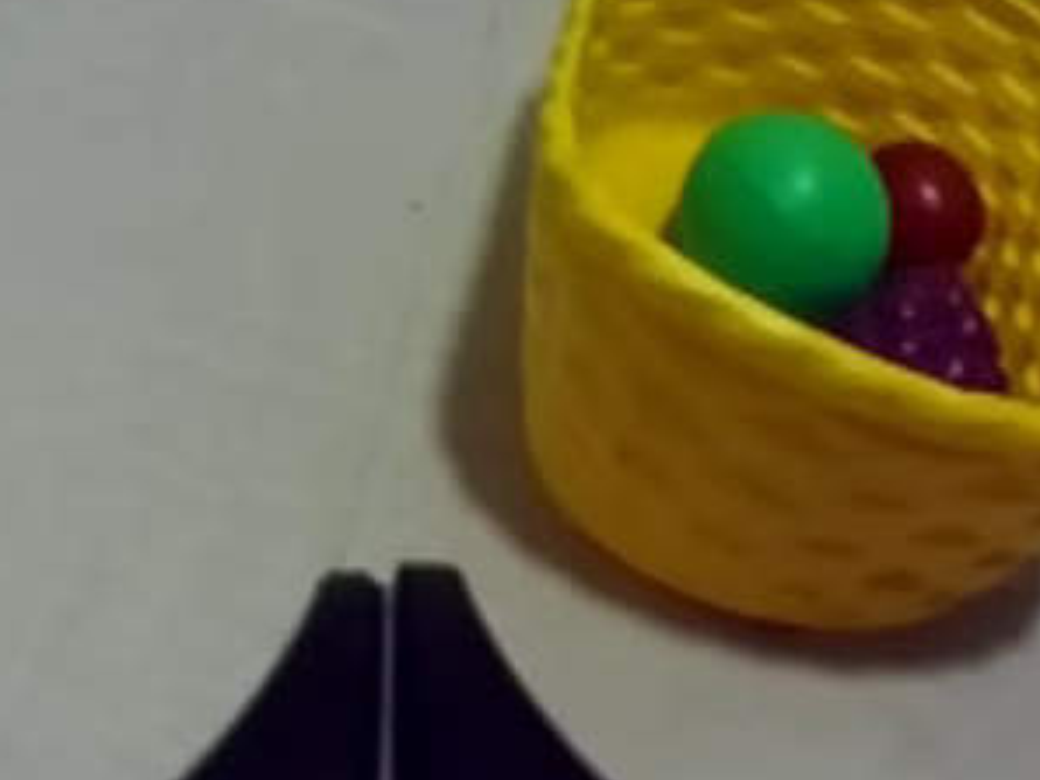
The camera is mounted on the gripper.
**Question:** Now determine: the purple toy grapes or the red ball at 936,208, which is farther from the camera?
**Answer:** the red ball

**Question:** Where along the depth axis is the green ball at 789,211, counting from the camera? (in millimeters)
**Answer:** 364 millimeters

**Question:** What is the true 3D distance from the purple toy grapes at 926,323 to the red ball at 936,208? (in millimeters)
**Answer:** 69 millimeters

